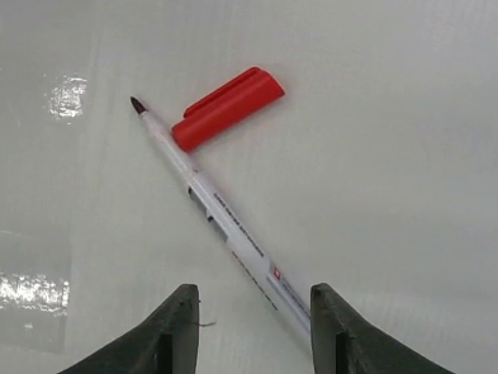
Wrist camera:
Find the depth of the short red plastic cap. (in centimetres) Just the number.
Answer: 17.7
What would the short red plastic cap measure tip to tip in centimetres? Just the number.
Answer: 4.2
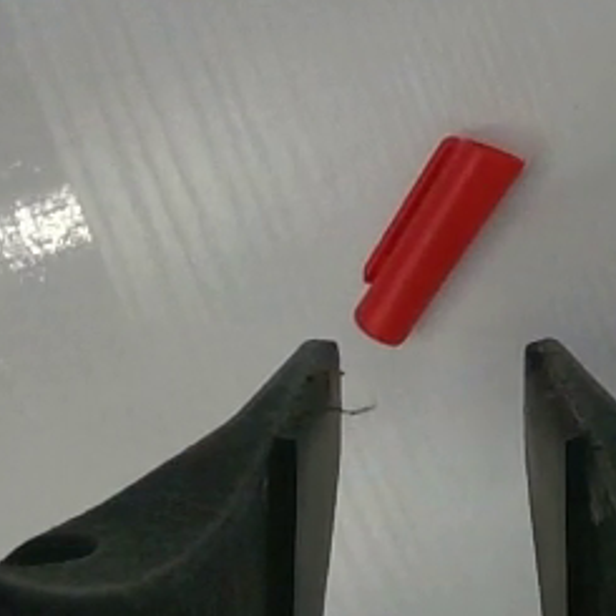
Find the depth of the red cap. (in centimetres) Just the number.
Answer: 17.0
What would the red cap measure tip to tip in centimetres? Just the number.
Answer: 4.1
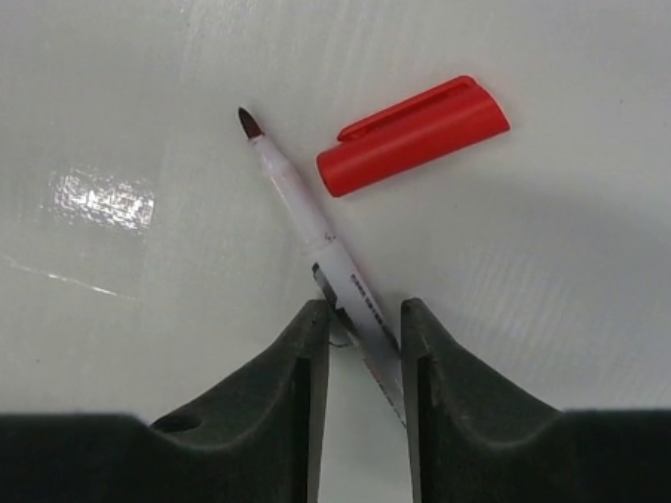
Find the depth of the red cap. (in centimetres) Just the number.
Answer: 12.5
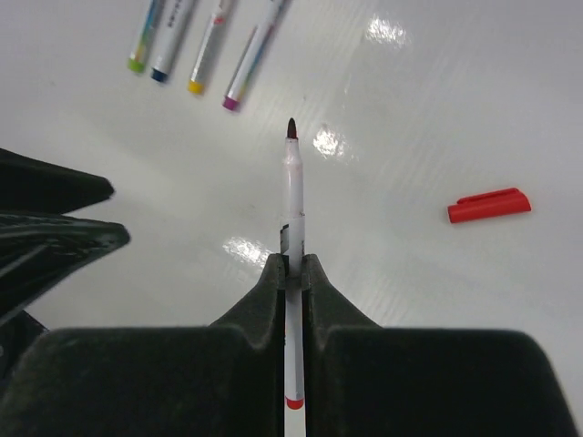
Find the depth of the red cap at <508, 200>. (in centimetres) Just the number.
Answer: 19.8
